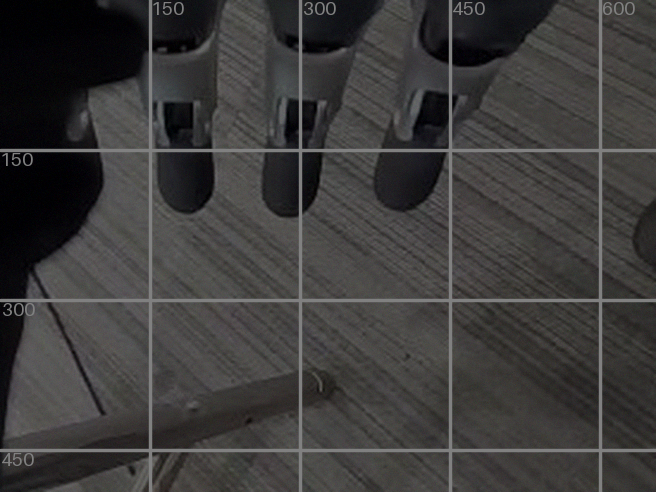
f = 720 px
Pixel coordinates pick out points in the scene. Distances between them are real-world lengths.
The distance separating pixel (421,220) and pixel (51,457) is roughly 0.377 metres.
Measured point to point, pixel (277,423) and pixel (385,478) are 0.111 metres apart.
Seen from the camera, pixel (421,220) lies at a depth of 0.653 metres.
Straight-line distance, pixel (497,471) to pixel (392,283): 0.179 metres.
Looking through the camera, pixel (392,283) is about 0.656 metres away.
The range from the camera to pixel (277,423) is 0.680 metres.
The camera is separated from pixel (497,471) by 0.612 metres.
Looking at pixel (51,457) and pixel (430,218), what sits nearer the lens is pixel (51,457).
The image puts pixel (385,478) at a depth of 0.643 metres.
